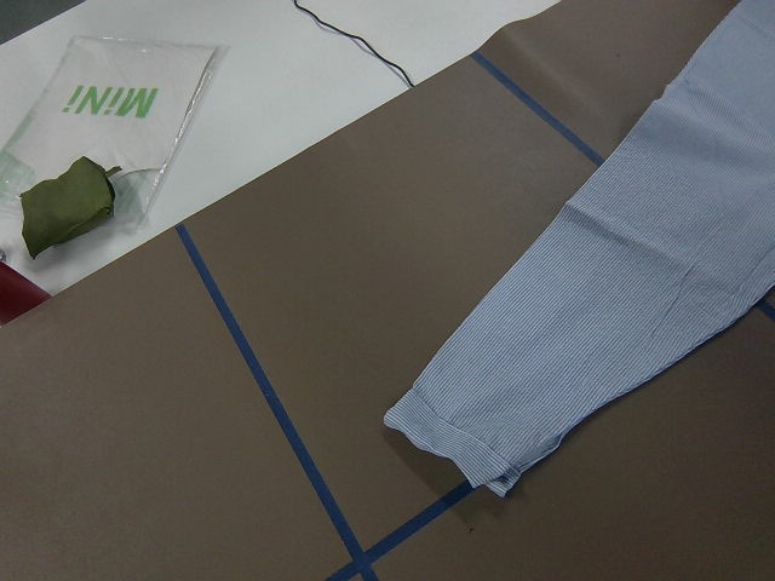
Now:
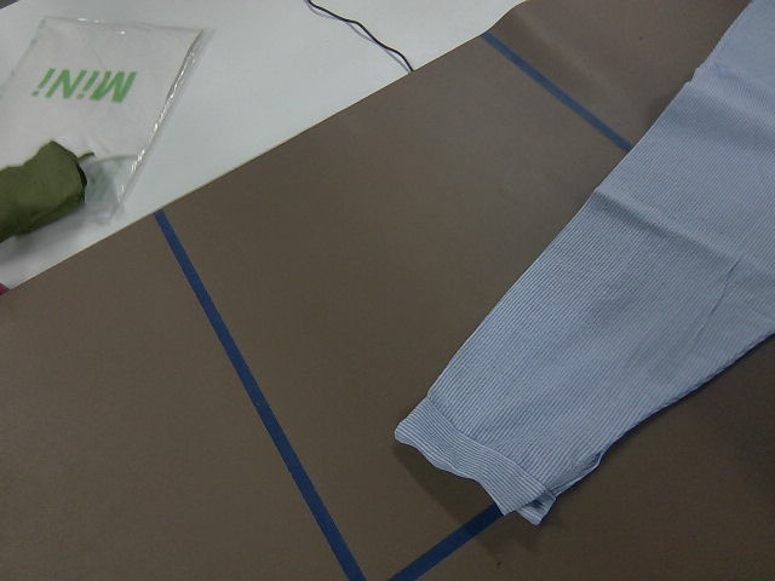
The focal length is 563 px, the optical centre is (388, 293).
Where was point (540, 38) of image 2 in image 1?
[524, 57]
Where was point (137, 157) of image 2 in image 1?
[159, 171]
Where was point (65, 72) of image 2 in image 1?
[93, 89]
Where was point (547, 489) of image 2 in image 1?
[513, 466]
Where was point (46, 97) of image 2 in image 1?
[76, 113]
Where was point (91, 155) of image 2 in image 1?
[118, 169]
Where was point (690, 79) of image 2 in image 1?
[660, 96]
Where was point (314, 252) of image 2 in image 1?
[316, 260]
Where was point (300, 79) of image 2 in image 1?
[308, 94]
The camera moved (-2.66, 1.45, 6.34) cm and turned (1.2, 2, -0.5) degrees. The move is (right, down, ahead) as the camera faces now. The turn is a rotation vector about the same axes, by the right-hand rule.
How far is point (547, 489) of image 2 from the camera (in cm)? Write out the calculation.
In image 1: (513, 466)
Lens distortion: small
With the camera's turn undone = (513, 466) rotated by (-1.2, -2, 0.5) degrees = (492, 479)
Disparity in x = 492 − 547 = -55 px
Pixels from centre = 492 − 388 = 104 px
Depth = (focal length × move right − pixels from centre × move ahead) ÷ disparity = (563 × (-2.66) − 104 × 6.34) ÷ (-55) = (-1497.58 − 659.36) ÷ (-55) = -2156.94 ÷ (-55) = 39.2 cm
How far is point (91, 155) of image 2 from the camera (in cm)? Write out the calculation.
In image 1: (118, 169)
Lens distortion: small
With the camera's turn undone = (118, 169) rotated by (-1.2, -2, 0.5) degrees = (96, 177)
Disparity in y = 177 − 155 = 22 px
Pixels from centre = 177 − 293 = -116 px
Depth = (focal length × move down − pixels from centre × move ahead) ÷ disparity = (563 × 1.45 − (-116) × 6.34) ÷ 22 = (816.35 − (-735.44)) ÷ 22 = 1551.79 ÷ 22 = 70.5 cm
